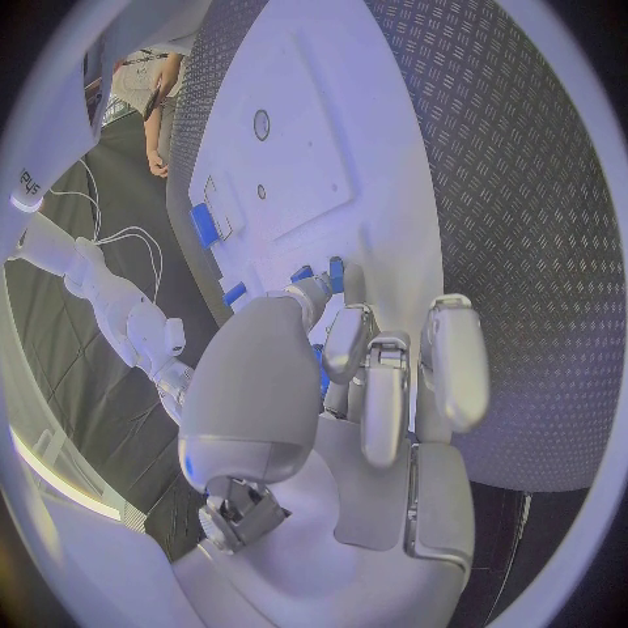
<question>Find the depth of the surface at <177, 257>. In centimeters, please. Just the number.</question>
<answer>83.9</answer>
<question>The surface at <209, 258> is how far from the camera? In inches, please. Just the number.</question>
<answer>14.5</answer>
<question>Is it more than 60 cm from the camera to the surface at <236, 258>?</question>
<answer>No.</answer>
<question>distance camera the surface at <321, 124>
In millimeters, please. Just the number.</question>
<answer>89</answer>
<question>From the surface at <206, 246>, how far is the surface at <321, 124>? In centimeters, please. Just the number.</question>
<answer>24.4</answer>
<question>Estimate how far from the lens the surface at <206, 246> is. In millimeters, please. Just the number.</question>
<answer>249</answer>
